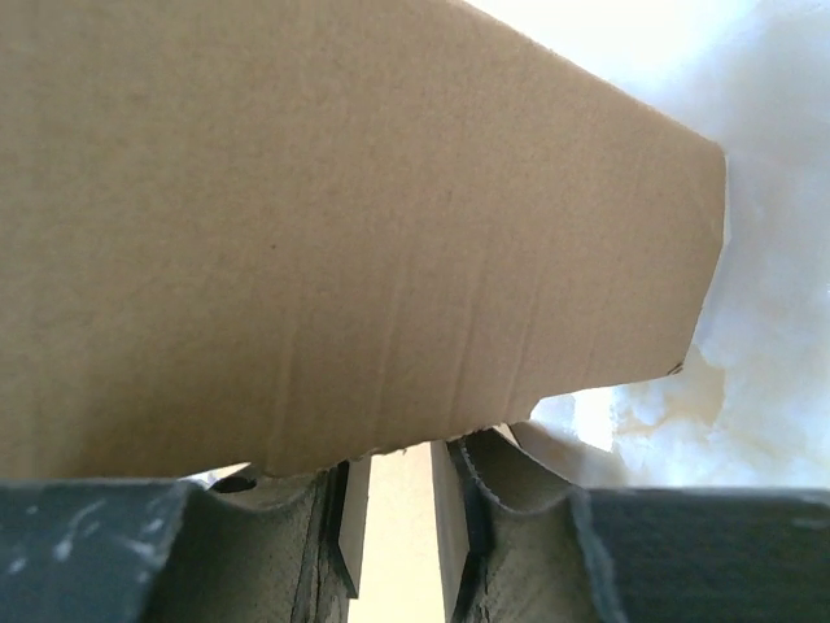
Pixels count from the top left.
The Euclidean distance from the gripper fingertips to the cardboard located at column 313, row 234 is 8.6 cm.
